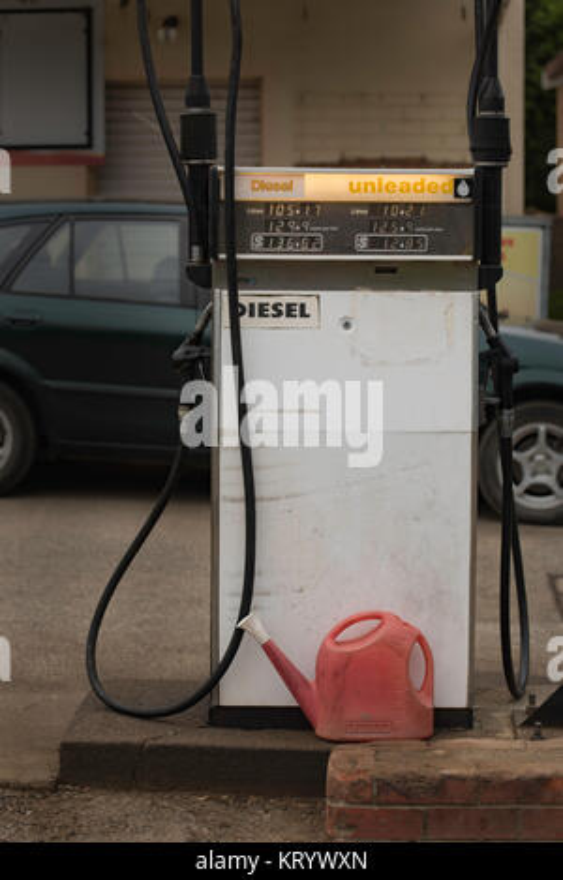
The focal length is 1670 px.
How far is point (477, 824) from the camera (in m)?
4.43
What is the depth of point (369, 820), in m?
4.44
